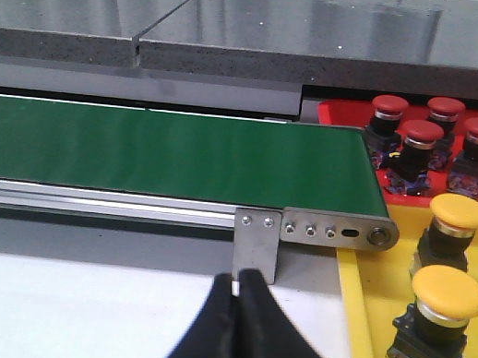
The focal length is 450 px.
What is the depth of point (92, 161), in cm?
36.2
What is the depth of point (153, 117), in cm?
44.3
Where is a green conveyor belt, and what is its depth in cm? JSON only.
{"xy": [113, 148], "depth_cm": 38.4}
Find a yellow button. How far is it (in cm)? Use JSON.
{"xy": [447, 290], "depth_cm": 24.9}
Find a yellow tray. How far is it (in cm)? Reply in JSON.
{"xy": [377, 292], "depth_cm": 34.9}
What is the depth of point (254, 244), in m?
0.334
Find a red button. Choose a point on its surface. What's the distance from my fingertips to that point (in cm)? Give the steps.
Where the fingertips would meet: pixel (245, 307), depth: about 11.7 cm
Red button: pixel (388, 103), depth: about 48.5 cm
Ahead = object depth - fingertip depth = 48.5 - 11.7 = 36.8 cm
Right of the fingertips: about 16.0 cm
Down from the fingertips: about -11.6 cm
Total distance = sqrt(ahead^2 + right^2 + down^2) = sqrt(36.8^2 + 16.0^2 + (-11.6)^2) = 41.8 cm
